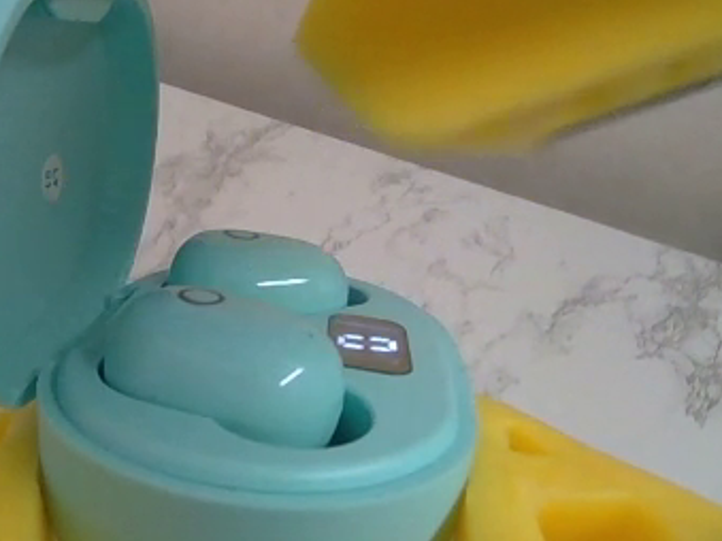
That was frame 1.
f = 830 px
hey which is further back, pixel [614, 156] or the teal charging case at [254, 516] Pixel [614, 156] is farther.
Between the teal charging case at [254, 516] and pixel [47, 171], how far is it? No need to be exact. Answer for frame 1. About 5 centimeters apart.
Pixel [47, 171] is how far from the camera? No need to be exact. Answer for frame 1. Its depth is about 9 centimeters.
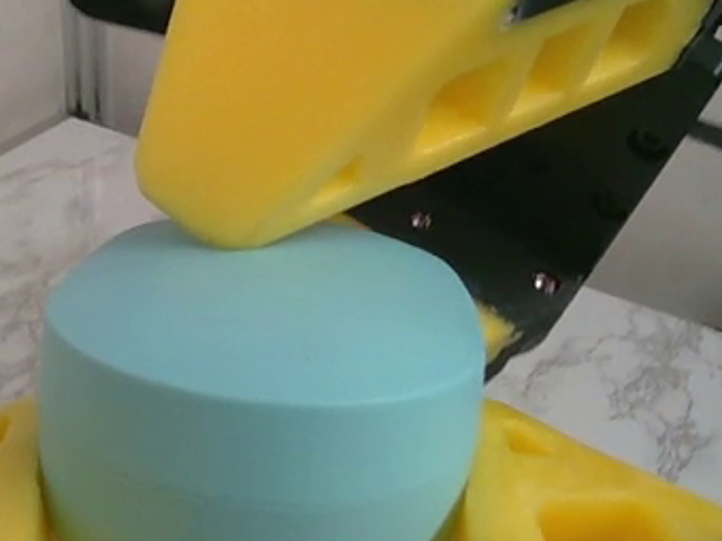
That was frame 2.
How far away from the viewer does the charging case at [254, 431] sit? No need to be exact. Somewhere near 6 centimeters.
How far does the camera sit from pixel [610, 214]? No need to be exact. About 15 centimeters.
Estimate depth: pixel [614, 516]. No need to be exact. Around 7 centimeters.
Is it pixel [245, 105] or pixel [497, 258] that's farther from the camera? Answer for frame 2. Farther: pixel [497, 258]
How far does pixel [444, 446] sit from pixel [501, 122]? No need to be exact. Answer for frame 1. Somewhere around 3 centimeters.
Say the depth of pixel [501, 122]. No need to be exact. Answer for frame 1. 8 centimeters, roughly.
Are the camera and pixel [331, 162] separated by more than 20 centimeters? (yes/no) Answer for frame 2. No.
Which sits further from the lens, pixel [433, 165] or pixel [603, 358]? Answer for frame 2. Pixel [603, 358] is the more distant one.
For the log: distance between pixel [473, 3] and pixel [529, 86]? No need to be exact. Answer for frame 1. That's roughly 1 centimeter.
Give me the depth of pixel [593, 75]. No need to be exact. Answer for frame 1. Maybe 8 centimeters.
